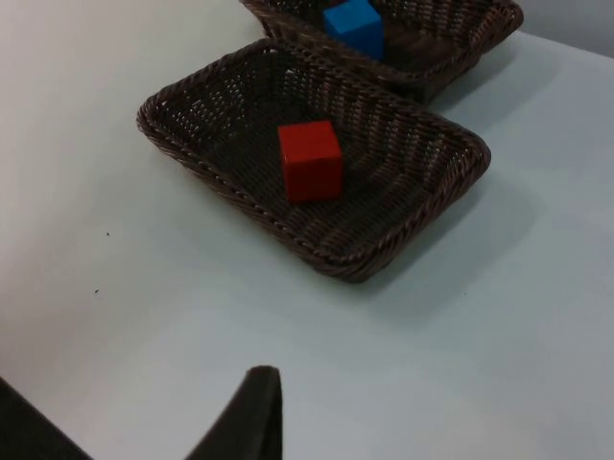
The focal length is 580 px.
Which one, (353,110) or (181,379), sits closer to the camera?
(181,379)

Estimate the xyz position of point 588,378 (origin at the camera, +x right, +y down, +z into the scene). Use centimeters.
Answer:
(19.9, 9.3, 41.5)

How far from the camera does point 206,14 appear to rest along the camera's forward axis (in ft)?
2.602

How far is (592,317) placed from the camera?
1.470 ft

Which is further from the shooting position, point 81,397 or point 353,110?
point 353,110

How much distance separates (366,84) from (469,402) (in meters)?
0.307

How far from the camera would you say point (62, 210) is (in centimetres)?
55.5

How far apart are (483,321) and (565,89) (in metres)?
0.332

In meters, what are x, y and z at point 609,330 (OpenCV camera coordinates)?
(0.226, 0.062, 0.440)

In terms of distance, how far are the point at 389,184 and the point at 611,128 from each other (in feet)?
0.806

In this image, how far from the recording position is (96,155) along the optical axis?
60.7 cm

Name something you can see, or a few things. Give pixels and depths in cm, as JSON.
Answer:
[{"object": "red cube", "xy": [311, 160], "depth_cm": 49.3}, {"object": "blue cube", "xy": [355, 27], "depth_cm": 62.1}]

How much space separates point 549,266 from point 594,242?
0.164 feet

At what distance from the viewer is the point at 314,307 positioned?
1.533 feet

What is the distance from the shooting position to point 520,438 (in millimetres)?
389

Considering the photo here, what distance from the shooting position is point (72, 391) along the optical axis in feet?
1.405

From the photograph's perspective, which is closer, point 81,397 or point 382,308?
point 81,397

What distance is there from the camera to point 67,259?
0.514 m
